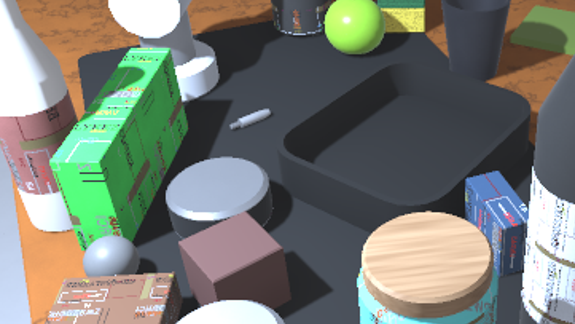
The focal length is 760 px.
Depth of the point at [5, 198] from the viewer?
Answer:
Approximately 1999 millimeters.
Depth of the can located at [217, 195] from the viewer?
Answer:
Approximately 655 millimeters.
Depth of the ball located at [110, 257] from the viewer?
Answer:
Approximately 609 millimeters.
